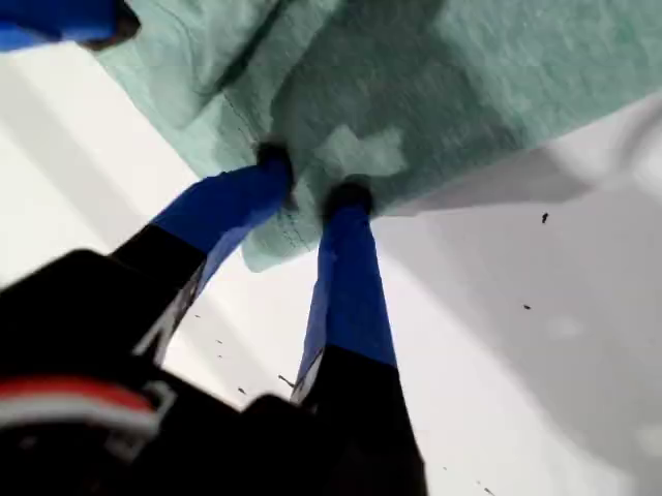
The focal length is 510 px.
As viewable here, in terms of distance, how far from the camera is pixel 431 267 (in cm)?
15.9

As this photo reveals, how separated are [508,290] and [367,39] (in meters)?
0.082

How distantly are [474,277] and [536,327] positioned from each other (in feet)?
0.078

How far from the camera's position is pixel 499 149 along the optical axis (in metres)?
0.126

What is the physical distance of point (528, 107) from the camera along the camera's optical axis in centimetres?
11.9

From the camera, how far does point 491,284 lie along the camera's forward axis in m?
0.152

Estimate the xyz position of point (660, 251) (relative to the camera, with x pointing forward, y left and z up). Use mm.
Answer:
(125, -81, -1)

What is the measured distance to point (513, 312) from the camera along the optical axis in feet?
0.506

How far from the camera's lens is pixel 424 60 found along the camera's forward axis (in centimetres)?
12.3

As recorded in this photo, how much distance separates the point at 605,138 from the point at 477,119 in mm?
29

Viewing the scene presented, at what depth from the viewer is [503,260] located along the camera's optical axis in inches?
5.74

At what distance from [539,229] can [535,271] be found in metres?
0.014

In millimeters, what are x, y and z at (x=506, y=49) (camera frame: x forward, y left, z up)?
(114, -40, 45)

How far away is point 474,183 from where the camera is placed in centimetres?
13.7

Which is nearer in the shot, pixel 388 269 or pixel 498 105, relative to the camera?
pixel 498 105

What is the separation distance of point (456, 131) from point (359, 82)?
0.028m

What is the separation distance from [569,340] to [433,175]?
6.5cm

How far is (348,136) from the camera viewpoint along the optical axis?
13.8 centimetres

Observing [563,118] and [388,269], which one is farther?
[388,269]

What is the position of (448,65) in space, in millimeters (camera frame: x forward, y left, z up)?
(121, -29, 44)
